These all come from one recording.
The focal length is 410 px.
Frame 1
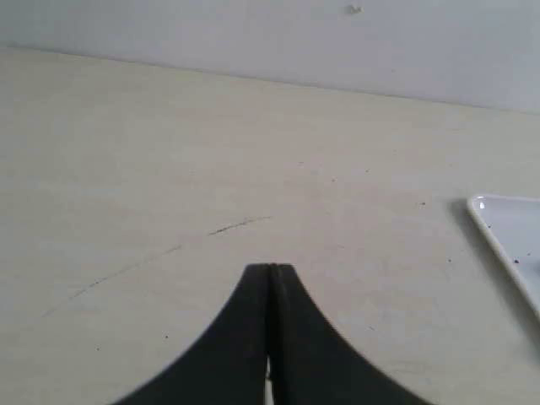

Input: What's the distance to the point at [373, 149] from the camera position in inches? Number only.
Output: 21.1
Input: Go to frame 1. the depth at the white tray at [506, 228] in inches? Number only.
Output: 17.1
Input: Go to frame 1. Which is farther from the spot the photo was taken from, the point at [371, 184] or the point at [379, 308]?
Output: point at [371, 184]
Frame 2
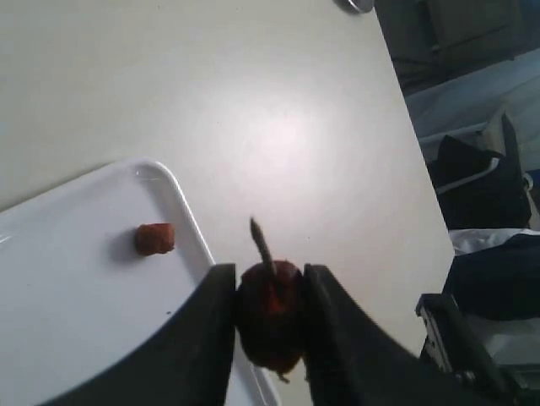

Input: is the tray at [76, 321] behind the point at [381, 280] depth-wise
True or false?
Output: False.
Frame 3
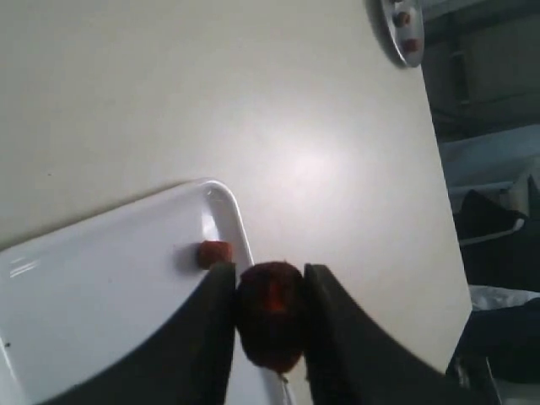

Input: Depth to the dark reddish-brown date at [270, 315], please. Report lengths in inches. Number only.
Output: 4.1
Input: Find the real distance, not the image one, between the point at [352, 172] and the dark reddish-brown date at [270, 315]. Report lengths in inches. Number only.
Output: 17.3
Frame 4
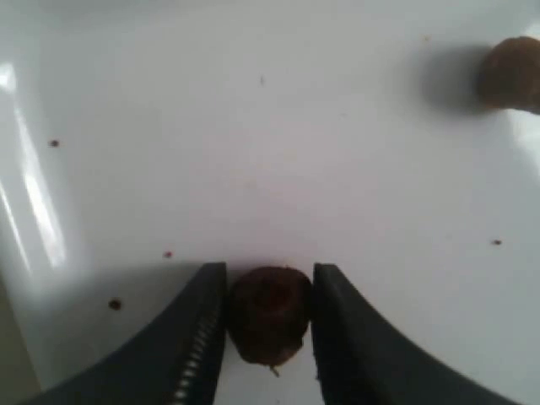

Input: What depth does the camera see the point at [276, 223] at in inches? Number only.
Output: 4.9
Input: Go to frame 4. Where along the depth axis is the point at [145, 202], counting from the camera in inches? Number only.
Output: 4.6
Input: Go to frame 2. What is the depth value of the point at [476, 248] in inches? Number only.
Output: 49.8
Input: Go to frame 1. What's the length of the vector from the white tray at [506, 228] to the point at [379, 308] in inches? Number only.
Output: 7.8
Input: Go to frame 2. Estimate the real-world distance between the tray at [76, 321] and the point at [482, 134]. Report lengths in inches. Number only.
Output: 73.3
